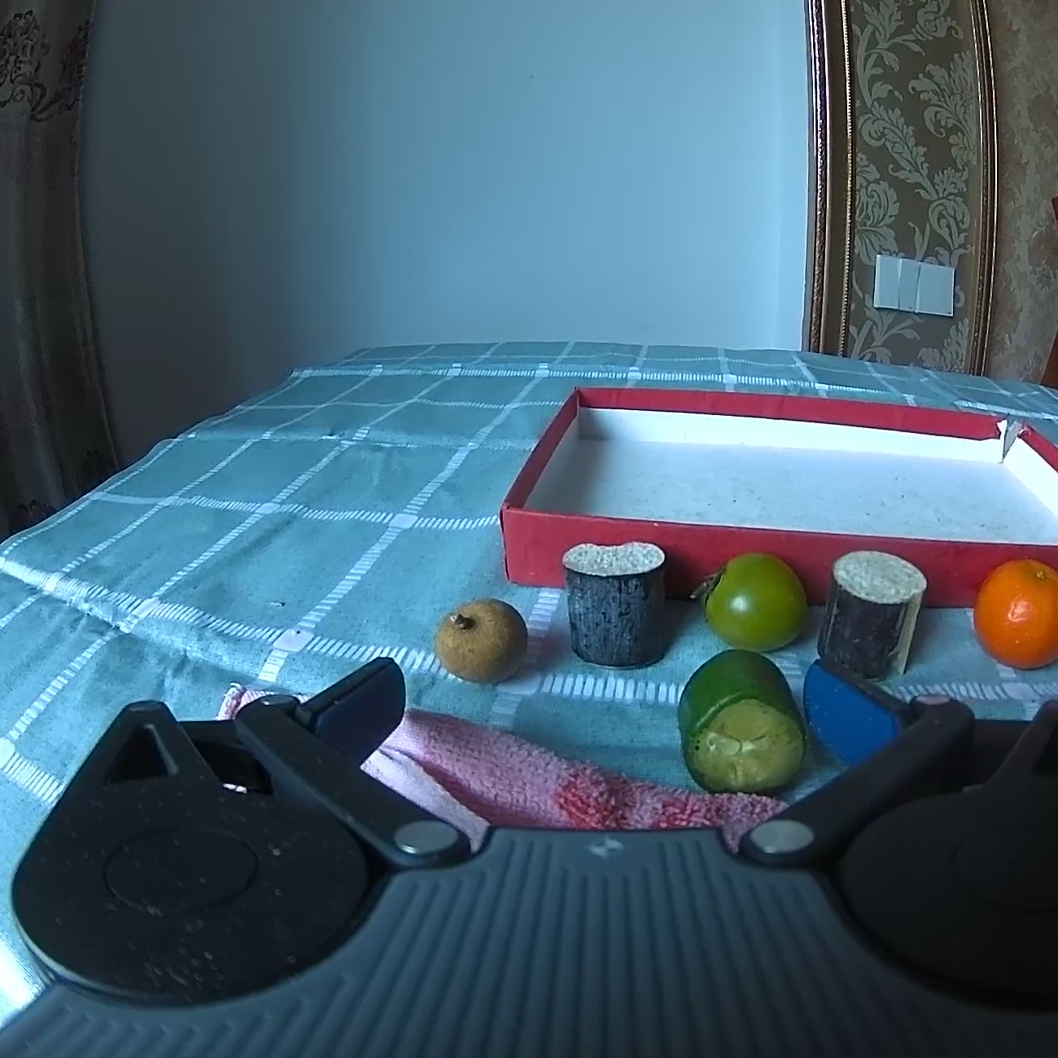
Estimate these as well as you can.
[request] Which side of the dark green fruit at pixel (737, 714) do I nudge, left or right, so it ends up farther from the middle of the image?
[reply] left
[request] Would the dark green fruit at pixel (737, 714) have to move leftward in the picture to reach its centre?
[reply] yes
